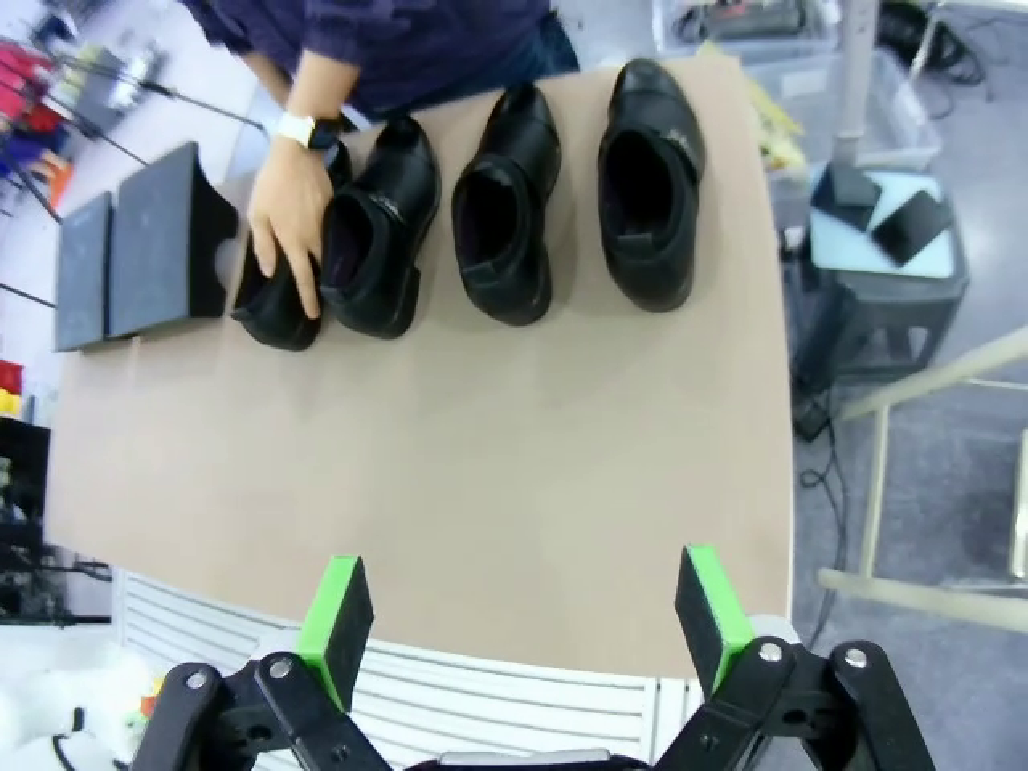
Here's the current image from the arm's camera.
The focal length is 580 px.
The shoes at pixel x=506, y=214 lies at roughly 503 mm from the camera.
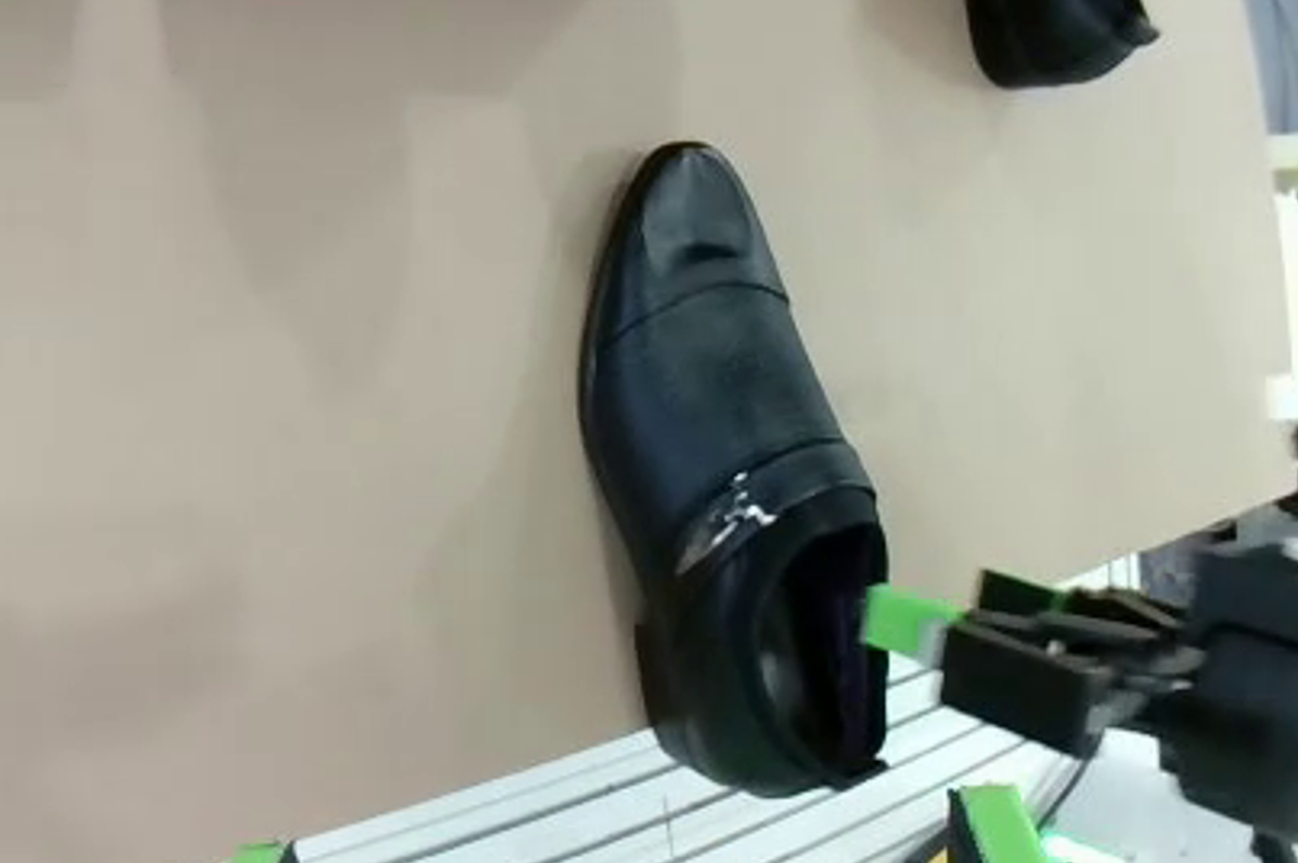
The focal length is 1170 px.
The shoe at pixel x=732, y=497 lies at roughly 443 mm from the camera.
